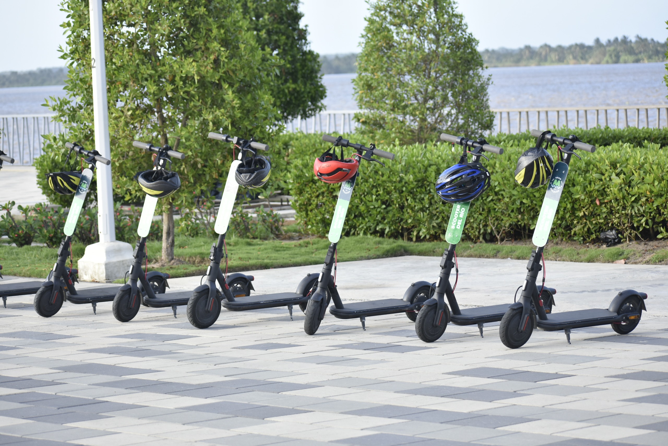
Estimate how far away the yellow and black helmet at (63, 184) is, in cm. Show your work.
Edges: (45, 176), (81, 174)
Physical size ≈ 32.0 cm
Apparent size = √((81 − 45)² + (176 − 174)²) = 36 px
Focal length ≈ 1700 px
Depth = focal length × physical size ÷ apparent size = 1700 × 32.0 ÷ 36 = 1511.1 cm
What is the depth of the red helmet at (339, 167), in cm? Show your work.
Edges: (313, 165), (358, 165)
Physical size ≈ 34.6 cm
Apparent size = 358 − 313 = 45 px
Depth = focal length × physical size ÷ apparent size = 1700 × 34.6 ÷ 45 = 1307.1 cm
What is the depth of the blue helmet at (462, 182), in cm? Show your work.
Edges: (435, 183), (490, 183)
Physical size ≈ 38.9 cm
Apparent size = 490 − 435 = 55 px
Depth = focal length × physical size ÷ apparent size = 1700 × 38.9 ÷ 55 = 1202.4 cm
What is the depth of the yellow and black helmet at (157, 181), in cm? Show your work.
Edges: (138, 182), (180, 182)
Physical size ≈ 35.7 cm
Apparent size = 180 − 138 = 42 px
Depth = focal length × physical size ÷ apparent size = 1700 × 35.7 ÷ 42 = 1445.0 cm
